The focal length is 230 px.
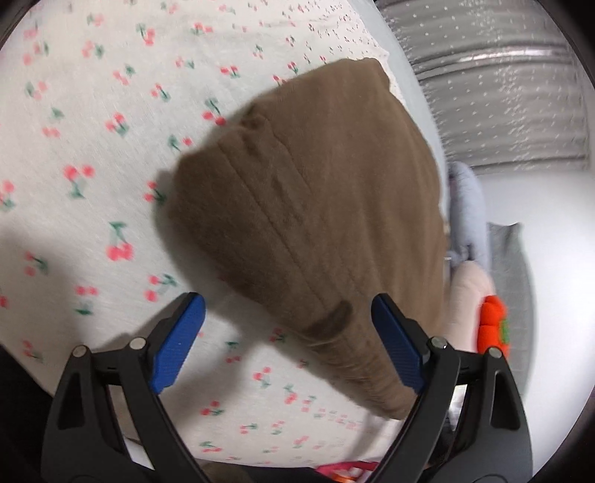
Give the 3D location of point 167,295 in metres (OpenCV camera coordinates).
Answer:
(-0.059, 0.030, 0.099)

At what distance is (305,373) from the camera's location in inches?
6.52

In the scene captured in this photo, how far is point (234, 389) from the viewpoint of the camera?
0.12m

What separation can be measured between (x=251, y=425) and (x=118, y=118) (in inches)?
8.27

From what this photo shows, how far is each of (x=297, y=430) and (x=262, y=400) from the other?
7.1 centimetres

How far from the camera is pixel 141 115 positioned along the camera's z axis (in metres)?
0.09

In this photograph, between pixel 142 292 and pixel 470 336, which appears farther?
pixel 470 336

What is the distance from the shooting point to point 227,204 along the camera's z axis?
93 mm

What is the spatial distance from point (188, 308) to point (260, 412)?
108 millimetres

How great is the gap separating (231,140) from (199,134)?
3.2 centimetres

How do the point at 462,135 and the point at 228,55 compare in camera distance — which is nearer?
the point at 228,55

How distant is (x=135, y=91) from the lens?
80 millimetres

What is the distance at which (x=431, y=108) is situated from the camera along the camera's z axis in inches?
65.82

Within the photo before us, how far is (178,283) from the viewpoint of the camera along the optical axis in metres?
0.10

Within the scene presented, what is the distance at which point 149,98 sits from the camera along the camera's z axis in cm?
8.6

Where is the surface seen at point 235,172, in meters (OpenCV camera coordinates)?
(-0.022, -0.026, 0.090)

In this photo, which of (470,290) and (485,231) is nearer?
(470,290)
